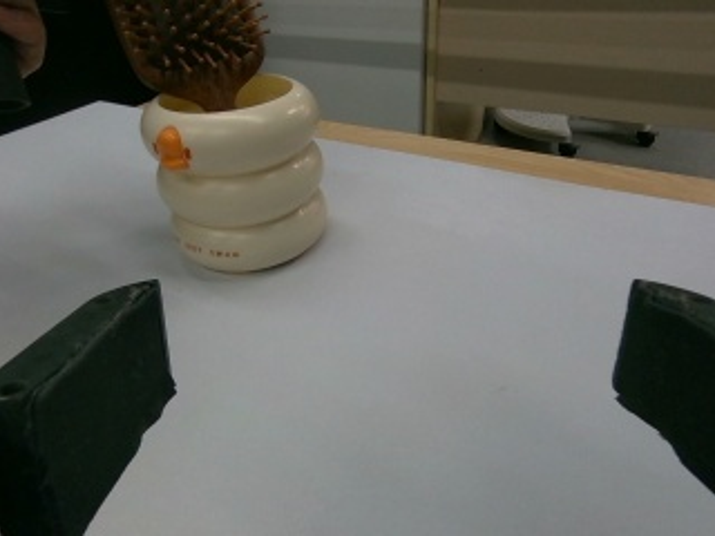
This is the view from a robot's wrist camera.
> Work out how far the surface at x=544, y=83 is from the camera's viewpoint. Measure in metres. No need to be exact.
1.3
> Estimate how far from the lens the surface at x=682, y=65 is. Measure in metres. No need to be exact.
1.1
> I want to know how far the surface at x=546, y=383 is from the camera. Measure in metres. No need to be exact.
0.2
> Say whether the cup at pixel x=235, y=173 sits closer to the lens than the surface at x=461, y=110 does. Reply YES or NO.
YES
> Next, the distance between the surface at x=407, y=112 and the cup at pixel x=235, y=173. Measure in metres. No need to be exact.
1.4
